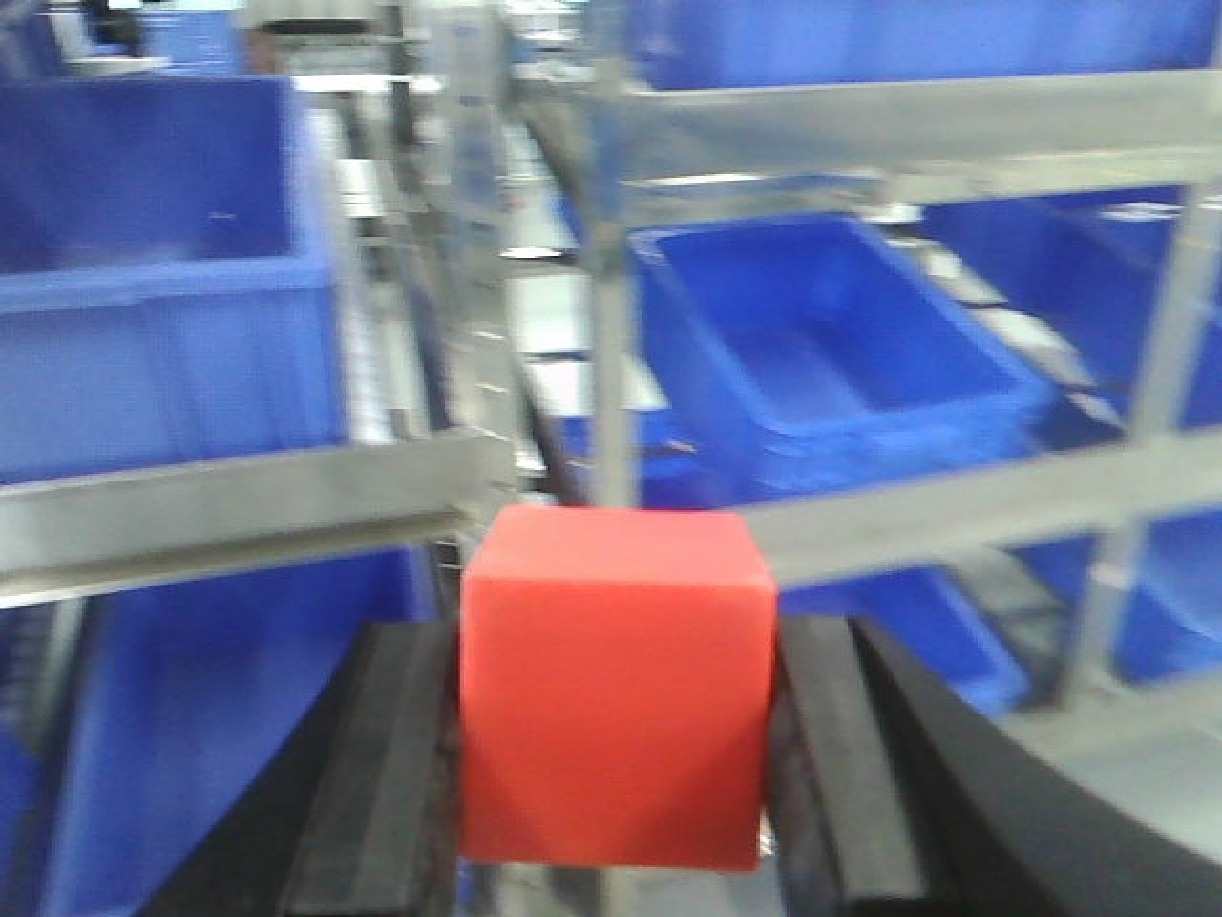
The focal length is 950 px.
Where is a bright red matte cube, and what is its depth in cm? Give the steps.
Pixel: (615, 671)
Endpoints: (609, 865), (622, 508)
Size in pixels = √((622 - 609)² + (865 - 508)²) = 357 px
Physical size ≈ 4.0 cm
Depth = focal length × physical size / size in pixels = 950 × 4.0 / 357 = 10.6 cm
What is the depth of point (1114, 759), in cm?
149.5
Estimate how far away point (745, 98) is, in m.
0.696
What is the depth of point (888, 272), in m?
1.262
